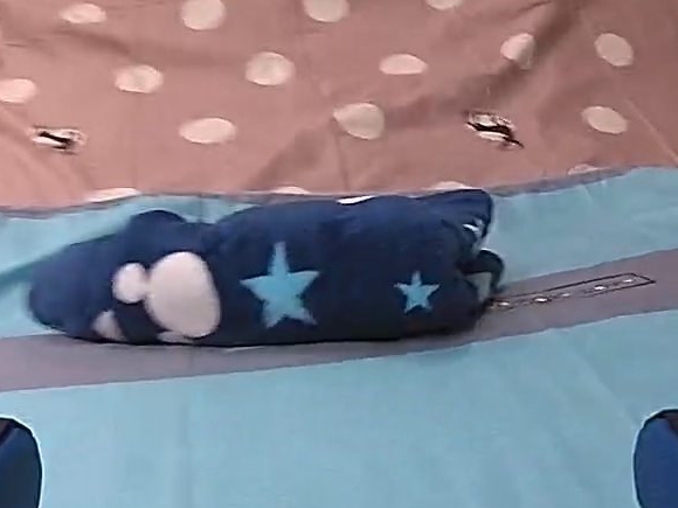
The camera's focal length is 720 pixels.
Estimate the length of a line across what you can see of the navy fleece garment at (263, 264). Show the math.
Actual span ≈ 9.7 cm
Edge pixels: (260, 207), (269, 342)
Span in the image = √((269 − 260)² + (342 − 207)²) = 135 px
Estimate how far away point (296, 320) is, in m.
0.48
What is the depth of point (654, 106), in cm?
108.5
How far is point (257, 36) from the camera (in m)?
1.10
